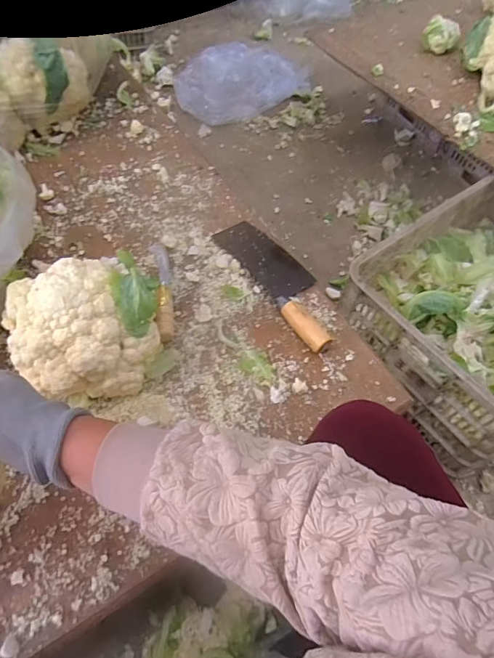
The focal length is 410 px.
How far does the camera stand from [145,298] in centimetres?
47.8

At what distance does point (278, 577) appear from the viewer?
267 mm

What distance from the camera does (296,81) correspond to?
54.17 inches

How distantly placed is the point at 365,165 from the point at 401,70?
253 millimetres

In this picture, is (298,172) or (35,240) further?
(298,172)

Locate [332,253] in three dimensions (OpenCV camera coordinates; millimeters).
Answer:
(223, -198, 1081)

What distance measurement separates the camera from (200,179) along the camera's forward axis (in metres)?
0.743

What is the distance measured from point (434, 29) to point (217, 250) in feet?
3.004

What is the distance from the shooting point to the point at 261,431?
51.4 centimetres

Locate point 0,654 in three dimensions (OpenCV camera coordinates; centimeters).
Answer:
(-23.1, 30.5, 38.8)

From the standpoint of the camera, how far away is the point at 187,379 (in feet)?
1.774

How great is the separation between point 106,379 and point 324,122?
118.1cm

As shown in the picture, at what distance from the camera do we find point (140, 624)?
59.2 cm

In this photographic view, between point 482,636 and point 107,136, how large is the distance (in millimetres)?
866

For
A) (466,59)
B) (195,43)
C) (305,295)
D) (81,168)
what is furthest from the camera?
(195,43)

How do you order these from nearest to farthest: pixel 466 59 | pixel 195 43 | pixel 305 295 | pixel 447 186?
pixel 305 295
pixel 466 59
pixel 447 186
pixel 195 43

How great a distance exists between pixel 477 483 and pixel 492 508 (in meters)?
0.047

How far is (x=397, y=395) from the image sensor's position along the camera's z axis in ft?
1.830

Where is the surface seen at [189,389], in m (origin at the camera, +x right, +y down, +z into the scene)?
(-0.074, 0.078, 0.534)

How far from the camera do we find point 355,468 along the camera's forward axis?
0.295 metres

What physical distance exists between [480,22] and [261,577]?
127.1cm

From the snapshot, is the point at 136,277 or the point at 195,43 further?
the point at 195,43

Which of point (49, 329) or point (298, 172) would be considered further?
point (298, 172)
